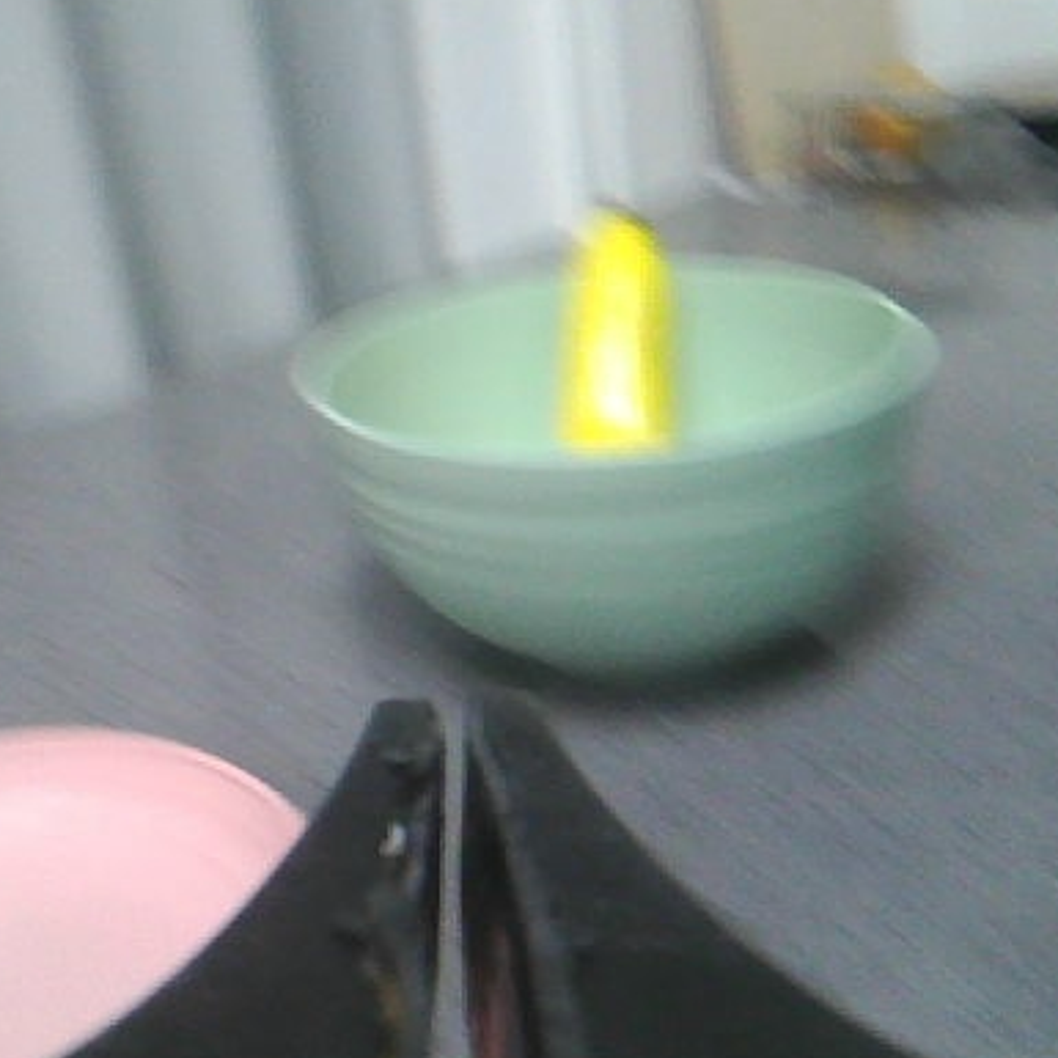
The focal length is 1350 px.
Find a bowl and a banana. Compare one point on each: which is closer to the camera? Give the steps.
Bowl: at (680, 556), depth ≈ 35.7 cm
Banana: at (619, 309), depth ≈ 49.9 cm
Comparison: 35.7 < 49.9
Closer to the camera: bowl
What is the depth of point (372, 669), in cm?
46.9
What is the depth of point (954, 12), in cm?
109.4
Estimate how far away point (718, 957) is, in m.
0.073
